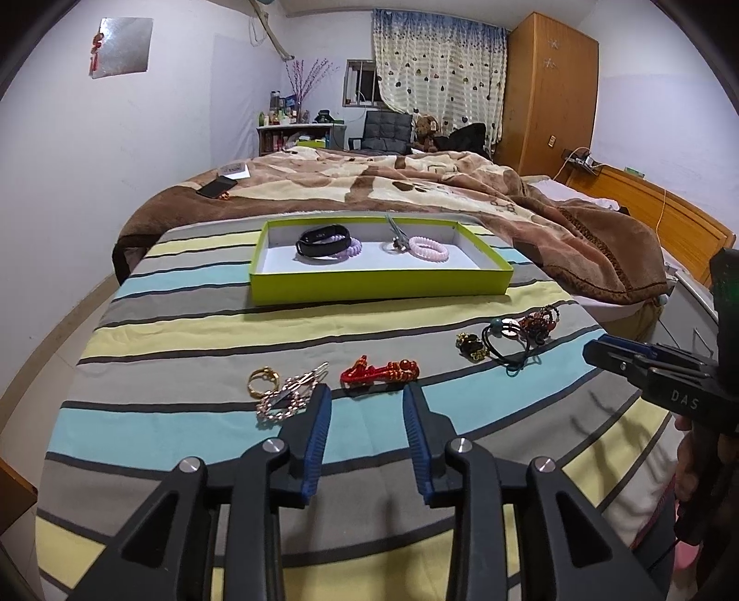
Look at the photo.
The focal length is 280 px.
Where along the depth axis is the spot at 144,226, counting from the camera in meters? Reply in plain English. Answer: Estimated at 0.59 m.
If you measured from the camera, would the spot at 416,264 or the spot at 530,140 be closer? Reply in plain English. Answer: Pretty sure it's the spot at 416,264.
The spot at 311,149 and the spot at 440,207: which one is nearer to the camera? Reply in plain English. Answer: Looks like the spot at 440,207.
